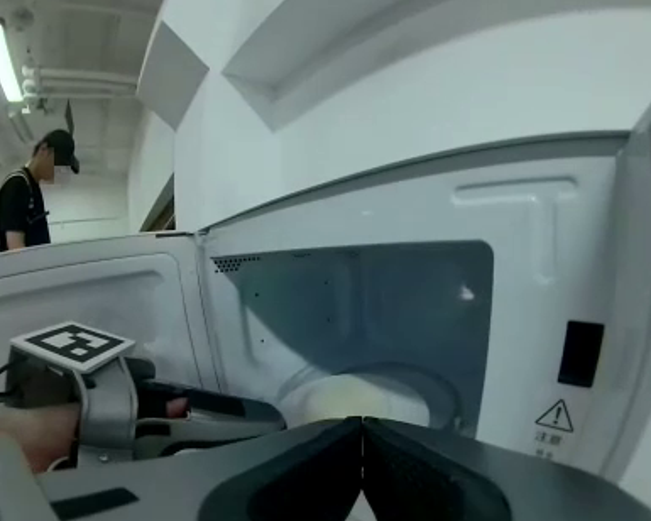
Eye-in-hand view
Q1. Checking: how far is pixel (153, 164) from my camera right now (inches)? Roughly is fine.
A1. 66 in

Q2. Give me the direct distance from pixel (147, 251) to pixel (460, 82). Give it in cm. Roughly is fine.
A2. 47 cm

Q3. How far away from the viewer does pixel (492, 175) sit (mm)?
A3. 72 mm

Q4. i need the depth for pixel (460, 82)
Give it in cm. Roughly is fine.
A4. 32 cm

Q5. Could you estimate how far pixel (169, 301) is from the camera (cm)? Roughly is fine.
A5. 25 cm

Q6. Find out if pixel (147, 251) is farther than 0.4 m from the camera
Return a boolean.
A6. False

